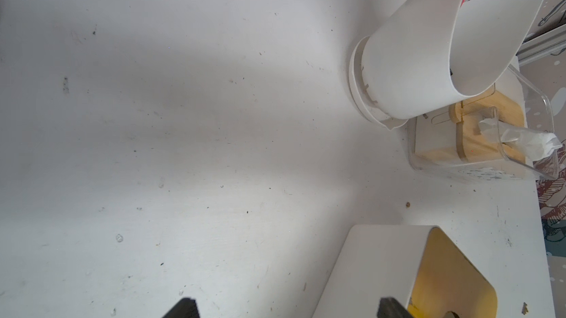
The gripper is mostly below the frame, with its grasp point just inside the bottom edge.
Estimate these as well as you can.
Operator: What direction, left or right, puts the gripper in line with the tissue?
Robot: right
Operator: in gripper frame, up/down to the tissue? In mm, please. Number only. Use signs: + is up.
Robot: 10
